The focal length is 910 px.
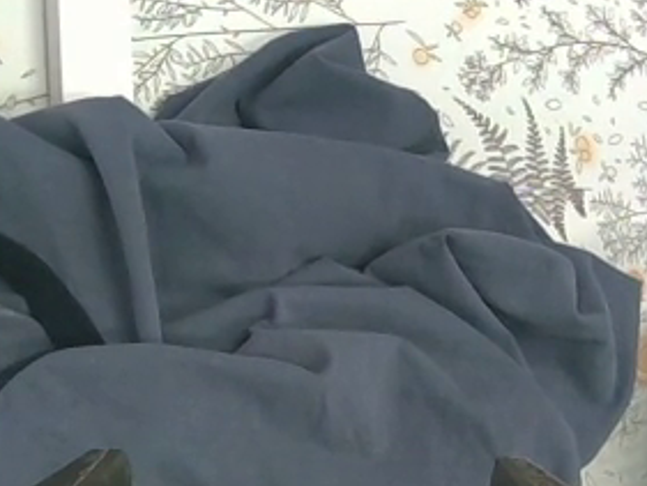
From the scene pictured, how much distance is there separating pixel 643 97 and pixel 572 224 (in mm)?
92

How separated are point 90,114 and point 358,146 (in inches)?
4.49

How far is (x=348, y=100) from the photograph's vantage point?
1.322 ft

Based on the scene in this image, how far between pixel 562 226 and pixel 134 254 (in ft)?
0.834

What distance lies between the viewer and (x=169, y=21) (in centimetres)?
40.2

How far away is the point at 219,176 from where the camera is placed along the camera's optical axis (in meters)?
0.347

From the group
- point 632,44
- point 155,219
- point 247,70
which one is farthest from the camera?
point 632,44

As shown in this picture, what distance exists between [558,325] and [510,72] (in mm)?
155

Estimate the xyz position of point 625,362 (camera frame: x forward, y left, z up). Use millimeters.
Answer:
(422, -142, -56)

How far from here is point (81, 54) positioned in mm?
362

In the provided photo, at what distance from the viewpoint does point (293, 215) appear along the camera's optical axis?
35.7 centimetres

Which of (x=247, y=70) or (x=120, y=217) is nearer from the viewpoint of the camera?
(x=120, y=217)

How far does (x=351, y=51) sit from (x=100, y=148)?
0.143 meters

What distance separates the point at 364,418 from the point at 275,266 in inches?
2.68

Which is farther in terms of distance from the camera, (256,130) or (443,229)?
(256,130)

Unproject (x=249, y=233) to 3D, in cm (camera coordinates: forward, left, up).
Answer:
(34.9, 2.8, 0.3)

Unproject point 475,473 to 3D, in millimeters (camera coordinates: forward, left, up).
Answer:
(361, -62, -94)

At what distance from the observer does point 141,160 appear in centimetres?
33.4

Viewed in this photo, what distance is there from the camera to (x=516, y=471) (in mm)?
134

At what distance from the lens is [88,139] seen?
0.323m

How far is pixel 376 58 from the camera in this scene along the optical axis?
1.466ft

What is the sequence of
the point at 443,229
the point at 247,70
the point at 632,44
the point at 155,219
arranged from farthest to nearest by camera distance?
the point at 632,44, the point at 247,70, the point at 443,229, the point at 155,219
